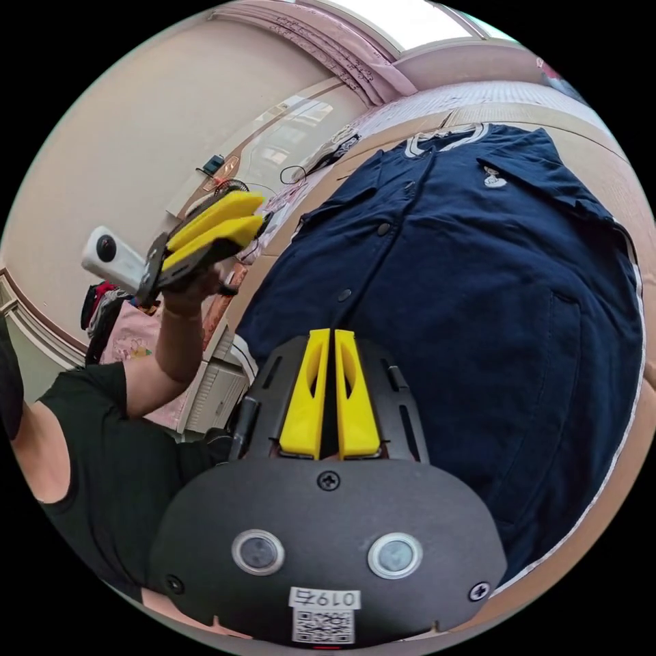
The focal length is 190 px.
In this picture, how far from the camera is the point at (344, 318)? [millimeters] Approximately 291 mm.
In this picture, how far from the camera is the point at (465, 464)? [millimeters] Approximately 116 mm.
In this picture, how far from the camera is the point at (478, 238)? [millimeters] Approximately 183 mm.
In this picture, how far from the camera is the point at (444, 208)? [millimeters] Approximately 233 mm.
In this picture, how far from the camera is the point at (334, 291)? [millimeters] Approximately 331 mm.
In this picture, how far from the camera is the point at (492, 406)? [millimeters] Approximately 124 mm.
